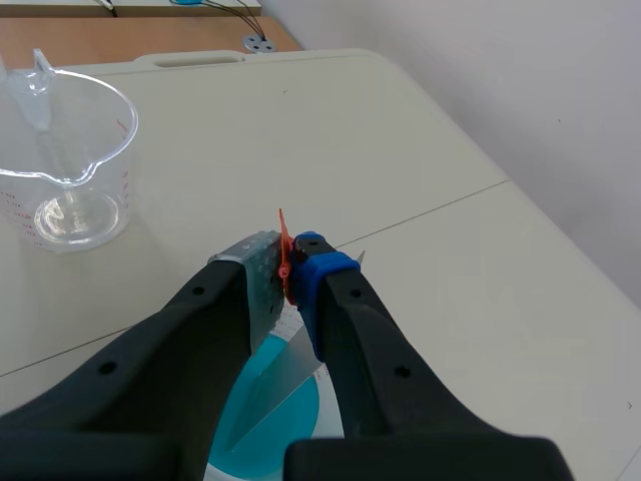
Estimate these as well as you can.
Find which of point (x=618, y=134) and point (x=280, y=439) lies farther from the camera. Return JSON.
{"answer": "point (x=618, y=134)"}
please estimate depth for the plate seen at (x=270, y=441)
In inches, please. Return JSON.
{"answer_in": 8.4}
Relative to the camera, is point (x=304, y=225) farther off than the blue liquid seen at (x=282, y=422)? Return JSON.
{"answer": true}
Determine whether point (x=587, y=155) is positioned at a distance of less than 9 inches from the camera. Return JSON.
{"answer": false}
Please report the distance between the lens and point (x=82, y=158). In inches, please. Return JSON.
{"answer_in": 11.3}
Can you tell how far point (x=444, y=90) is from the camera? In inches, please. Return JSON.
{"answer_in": 26.0}
